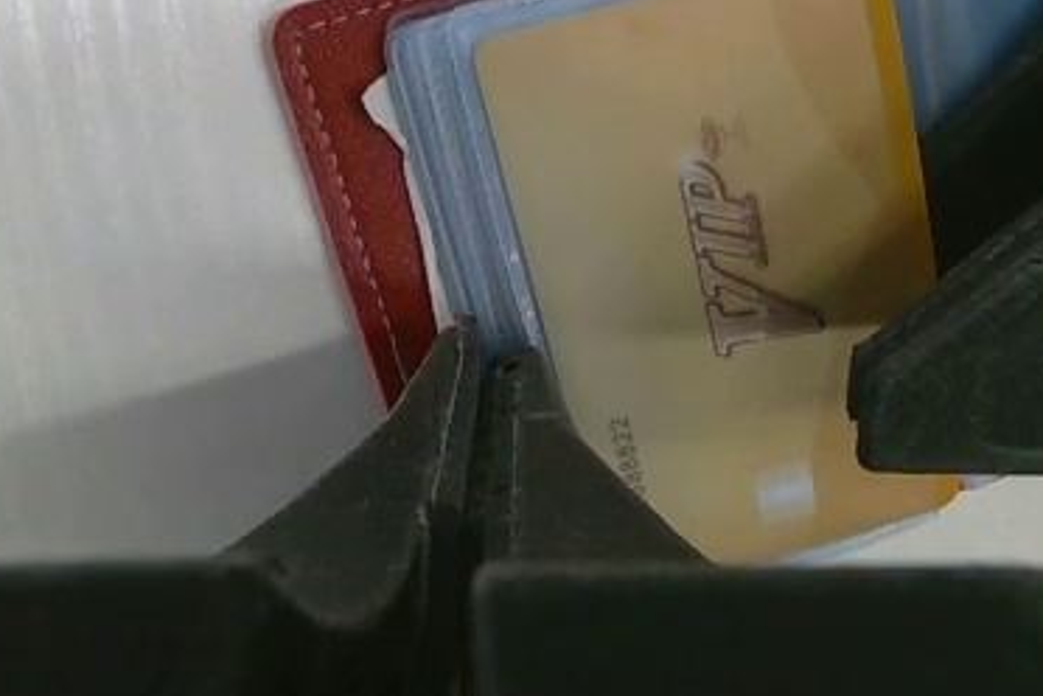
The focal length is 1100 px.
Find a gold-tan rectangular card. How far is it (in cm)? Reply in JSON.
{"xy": [707, 138], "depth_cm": 14.7}
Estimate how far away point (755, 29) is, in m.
0.146
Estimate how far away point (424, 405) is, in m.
0.117
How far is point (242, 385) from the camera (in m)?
0.143
